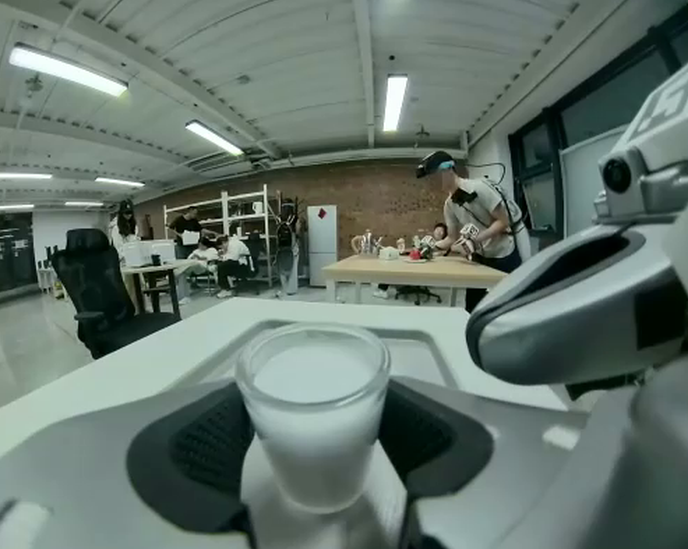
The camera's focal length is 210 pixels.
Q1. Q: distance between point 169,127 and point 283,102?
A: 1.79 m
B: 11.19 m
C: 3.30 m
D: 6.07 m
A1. A

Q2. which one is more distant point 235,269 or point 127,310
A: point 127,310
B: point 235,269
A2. B

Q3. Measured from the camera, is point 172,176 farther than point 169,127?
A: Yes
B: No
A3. A

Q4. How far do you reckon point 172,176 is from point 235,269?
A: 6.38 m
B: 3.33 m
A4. B

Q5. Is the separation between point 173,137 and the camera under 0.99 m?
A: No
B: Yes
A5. A

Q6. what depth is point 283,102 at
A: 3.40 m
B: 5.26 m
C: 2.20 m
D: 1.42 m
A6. C

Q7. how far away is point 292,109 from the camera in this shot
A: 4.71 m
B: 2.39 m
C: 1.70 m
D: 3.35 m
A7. B

